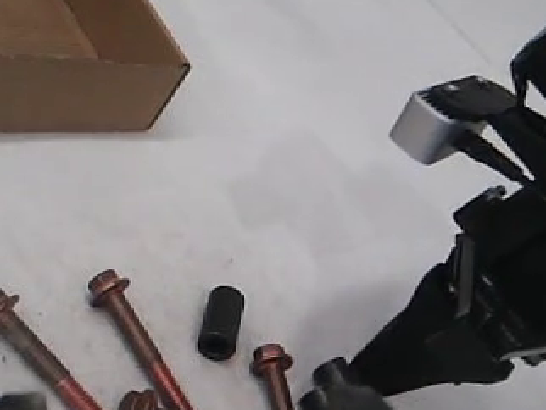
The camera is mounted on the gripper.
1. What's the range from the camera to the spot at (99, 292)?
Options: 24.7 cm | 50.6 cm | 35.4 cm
35.4 cm
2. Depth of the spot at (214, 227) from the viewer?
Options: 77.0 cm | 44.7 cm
44.7 cm
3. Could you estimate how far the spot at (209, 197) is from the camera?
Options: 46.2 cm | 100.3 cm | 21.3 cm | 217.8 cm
46.2 cm
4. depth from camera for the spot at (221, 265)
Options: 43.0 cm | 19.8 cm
43.0 cm
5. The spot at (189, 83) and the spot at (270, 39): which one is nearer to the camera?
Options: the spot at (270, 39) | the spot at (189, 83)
the spot at (189, 83)
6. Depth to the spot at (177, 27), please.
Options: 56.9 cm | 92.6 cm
56.9 cm
